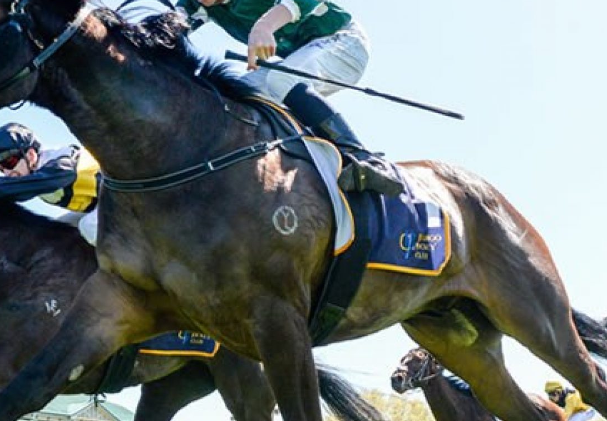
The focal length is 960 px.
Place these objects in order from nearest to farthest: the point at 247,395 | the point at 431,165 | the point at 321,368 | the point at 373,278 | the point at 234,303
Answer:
the point at 234,303, the point at 373,278, the point at 431,165, the point at 247,395, the point at 321,368

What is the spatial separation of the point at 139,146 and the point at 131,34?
67 centimetres

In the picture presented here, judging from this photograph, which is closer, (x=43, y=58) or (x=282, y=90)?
(x=43, y=58)

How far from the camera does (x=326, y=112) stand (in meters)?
5.42

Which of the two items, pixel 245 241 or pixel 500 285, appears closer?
pixel 245 241

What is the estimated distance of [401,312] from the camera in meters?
5.69

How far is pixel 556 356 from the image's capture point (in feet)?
20.6

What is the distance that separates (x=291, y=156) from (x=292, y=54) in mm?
910

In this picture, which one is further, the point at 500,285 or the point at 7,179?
the point at 7,179

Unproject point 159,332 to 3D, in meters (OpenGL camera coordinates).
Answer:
(-0.77, -0.65, -5.12)

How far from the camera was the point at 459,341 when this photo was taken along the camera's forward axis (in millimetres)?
6414

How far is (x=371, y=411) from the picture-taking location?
950 centimetres

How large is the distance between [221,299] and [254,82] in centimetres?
148

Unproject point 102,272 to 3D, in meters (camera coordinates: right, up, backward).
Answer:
(-1.03, -0.32, -4.85)

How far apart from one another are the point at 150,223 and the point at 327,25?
185 centimetres

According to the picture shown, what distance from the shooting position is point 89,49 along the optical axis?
480 centimetres

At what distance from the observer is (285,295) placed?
4.57 m

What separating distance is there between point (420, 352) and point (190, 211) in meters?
10.4

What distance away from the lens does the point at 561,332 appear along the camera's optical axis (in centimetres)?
633

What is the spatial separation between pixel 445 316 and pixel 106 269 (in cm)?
248

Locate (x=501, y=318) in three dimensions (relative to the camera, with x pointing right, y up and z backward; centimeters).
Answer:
(126, -69, -618)

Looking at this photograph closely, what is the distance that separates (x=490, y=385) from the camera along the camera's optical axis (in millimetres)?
6485

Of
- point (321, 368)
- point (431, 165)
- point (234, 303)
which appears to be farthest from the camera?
point (321, 368)
